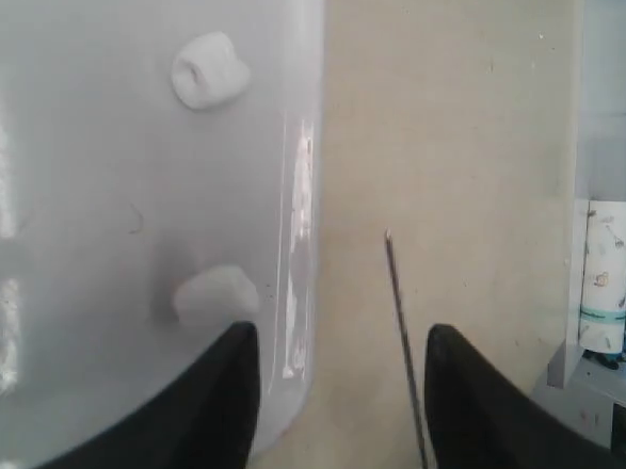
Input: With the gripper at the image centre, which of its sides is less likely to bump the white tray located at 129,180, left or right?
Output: right
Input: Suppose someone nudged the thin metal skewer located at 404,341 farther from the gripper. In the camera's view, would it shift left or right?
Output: right
